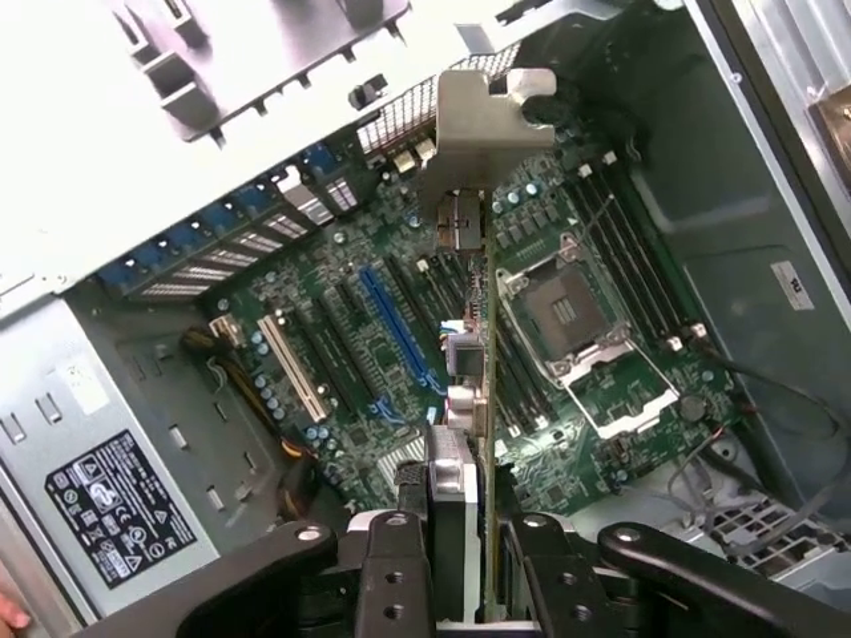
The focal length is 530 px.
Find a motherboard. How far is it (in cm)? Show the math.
Position in the image: (341, 322)
Edges: (381, 179), (578, 508)
Size in the image = √((578 − 381)² + (508 − 179)²) = 383 px
Real size ≈ 29.2 cm
Depth = focal length × real size ÷ size in the image = 530 × 29.2 ÷ 383 = 40.4 cm
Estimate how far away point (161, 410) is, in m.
0.275
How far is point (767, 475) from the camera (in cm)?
42.1
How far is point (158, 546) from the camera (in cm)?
25.3
